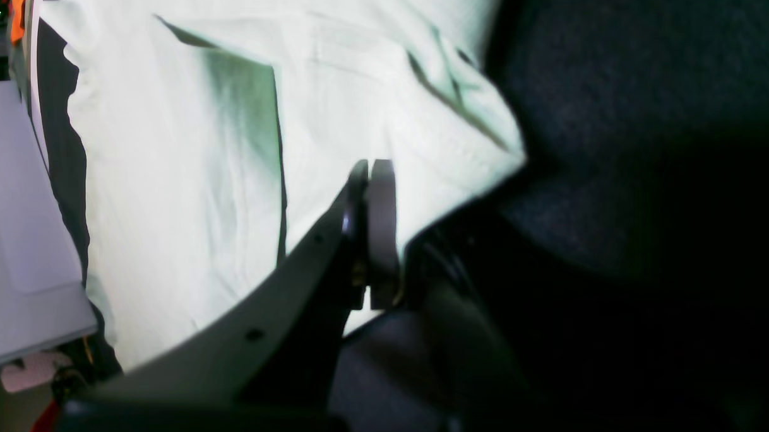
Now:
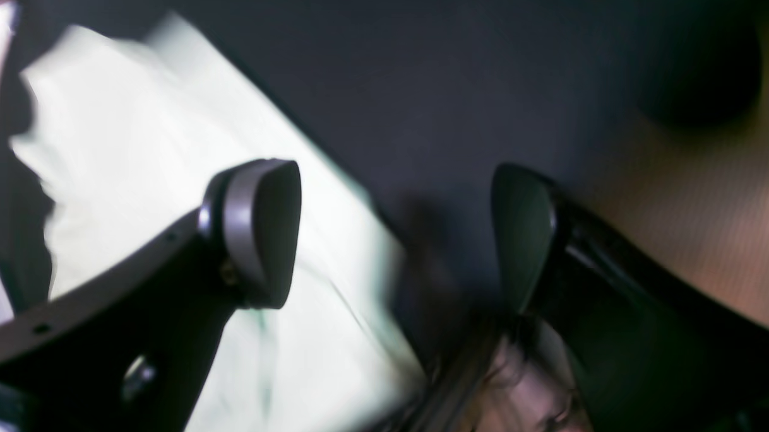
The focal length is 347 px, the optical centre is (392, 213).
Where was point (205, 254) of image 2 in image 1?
on the gripper
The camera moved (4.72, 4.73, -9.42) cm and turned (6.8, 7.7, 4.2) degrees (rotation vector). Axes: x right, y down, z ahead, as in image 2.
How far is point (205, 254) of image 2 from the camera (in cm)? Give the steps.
In image 1: it moves with the camera, so can't triangulate
Depth ≈ 7.1 cm
